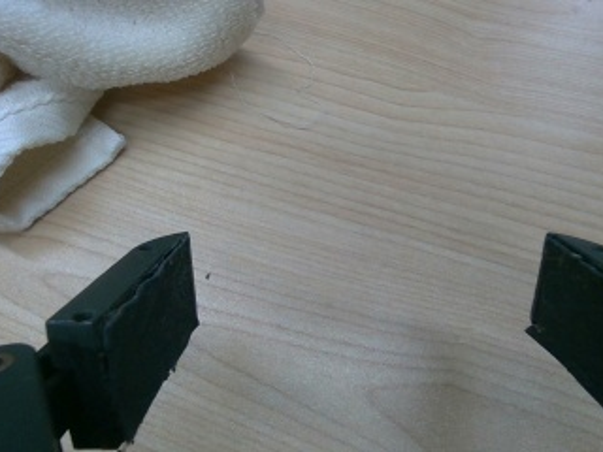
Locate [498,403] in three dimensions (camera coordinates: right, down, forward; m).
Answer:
(0.055, 0.050, 0.111)

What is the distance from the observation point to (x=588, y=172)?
0.500ft

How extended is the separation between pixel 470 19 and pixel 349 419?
196 millimetres

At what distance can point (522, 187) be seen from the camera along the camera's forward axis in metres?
0.15

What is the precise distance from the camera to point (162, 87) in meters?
0.18

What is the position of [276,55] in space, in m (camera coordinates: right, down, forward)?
(-0.011, -0.078, 0.188)

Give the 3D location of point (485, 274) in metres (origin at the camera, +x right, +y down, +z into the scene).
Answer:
(0.061, 0.016, 0.132)

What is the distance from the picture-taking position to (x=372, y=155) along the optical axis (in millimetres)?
157

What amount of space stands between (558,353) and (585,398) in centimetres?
4.8

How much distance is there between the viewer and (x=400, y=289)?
0.425 ft

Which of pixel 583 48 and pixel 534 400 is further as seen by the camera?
pixel 583 48

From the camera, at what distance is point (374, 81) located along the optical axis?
0.586 ft

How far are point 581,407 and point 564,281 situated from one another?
6.0 centimetres

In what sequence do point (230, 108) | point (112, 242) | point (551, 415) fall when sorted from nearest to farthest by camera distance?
point (551, 415), point (112, 242), point (230, 108)

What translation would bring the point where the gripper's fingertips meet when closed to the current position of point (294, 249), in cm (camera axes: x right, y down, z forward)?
(-1.8, 0.1, 2.6)

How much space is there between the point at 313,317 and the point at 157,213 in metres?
0.07

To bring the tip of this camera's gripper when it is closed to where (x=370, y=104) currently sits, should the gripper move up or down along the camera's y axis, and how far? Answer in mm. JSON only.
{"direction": "up", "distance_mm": 58}

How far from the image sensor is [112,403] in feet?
0.21

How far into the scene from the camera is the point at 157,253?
0.08 meters

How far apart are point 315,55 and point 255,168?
0.07m

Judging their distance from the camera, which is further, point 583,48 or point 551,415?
point 583,48

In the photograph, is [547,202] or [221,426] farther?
[547,202]

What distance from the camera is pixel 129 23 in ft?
0.47

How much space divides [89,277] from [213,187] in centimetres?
5.0

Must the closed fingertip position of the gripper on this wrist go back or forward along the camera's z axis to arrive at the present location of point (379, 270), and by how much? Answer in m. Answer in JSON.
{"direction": "forward", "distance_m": 0.021}

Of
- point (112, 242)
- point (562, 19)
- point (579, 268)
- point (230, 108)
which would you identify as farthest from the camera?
point (562, 19)

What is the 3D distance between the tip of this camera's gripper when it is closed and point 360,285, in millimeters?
23
